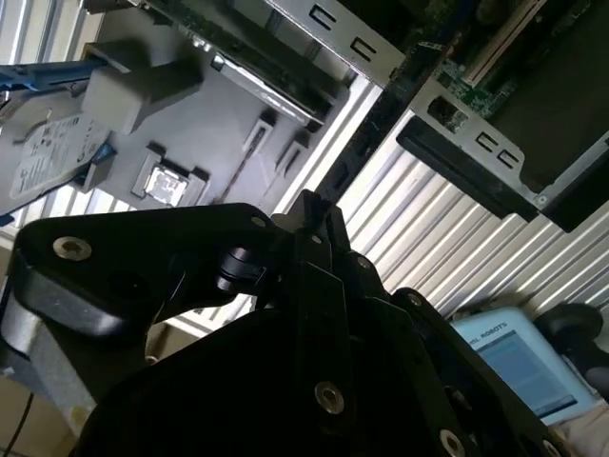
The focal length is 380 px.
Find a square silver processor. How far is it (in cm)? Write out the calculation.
Pixel: (166, 186)
Endpoints: (149, 178), (183, 195)
Span in pixels = sqrt((183 - 149)^2 + (195 - 178)^2) = 38 px
Actual span ≈ 3.6 cm
Depth = focal length * actual span / span in pixels = 380 * 3.6 / 38 = 36.0 cm
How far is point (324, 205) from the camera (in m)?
0.15
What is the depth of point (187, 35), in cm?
25.2
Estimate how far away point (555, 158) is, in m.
0.21
